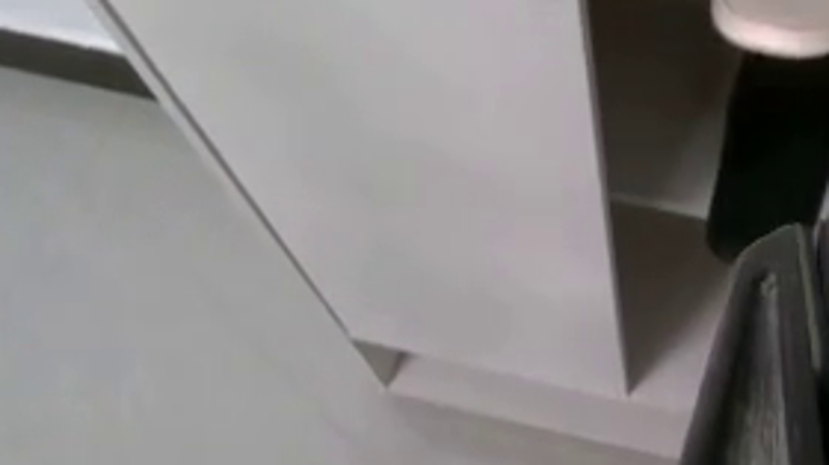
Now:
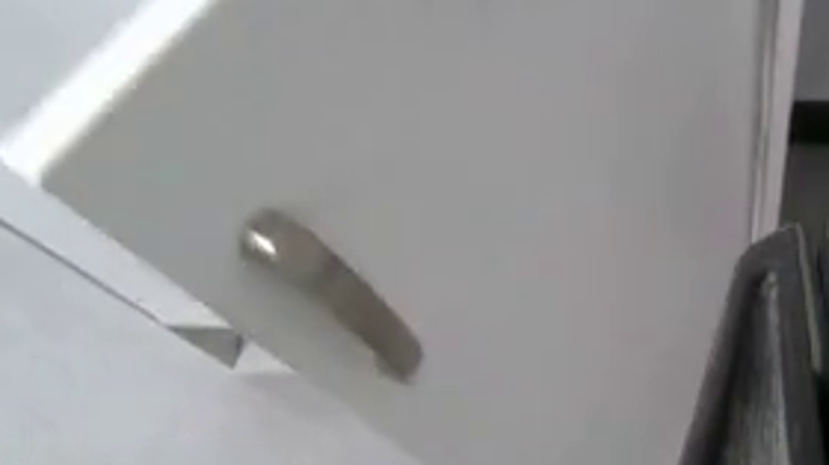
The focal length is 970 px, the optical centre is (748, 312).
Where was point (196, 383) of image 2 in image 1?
[344, 394]
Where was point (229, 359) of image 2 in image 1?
[386, 378]
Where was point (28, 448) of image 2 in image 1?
[173, 425]
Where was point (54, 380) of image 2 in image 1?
[211, 364]
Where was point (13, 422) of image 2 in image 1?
[165, 396]
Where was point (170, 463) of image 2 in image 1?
out of view
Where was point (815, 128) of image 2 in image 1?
out of view
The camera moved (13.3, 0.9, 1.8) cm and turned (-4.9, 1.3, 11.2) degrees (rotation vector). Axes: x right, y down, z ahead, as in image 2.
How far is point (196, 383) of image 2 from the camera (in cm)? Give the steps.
Same point in image 1: (344, 394)
Lens distortion: small
Without the rotation = (344, 394) rotated by (4.9, -1.3, -11.2) degrees = (337, 391)
Parallax in x = 337 - 196 = 141 px
Pixels from centre = 337 - 748 = -411 px
Depth = (focal length * move right - pixels from centre * move ahead) / parallax = (970 * 13.3 - (-411) * 1.8) / 141 = (12901 - (-739.8)) / 141 = 13640.8 / 141 = 96.7 cm
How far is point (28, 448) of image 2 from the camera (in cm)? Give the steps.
Same point in image 1: (173, 425)
Lens distortion: too large to triangulate
Estimated depth ≈ 92.8 cm
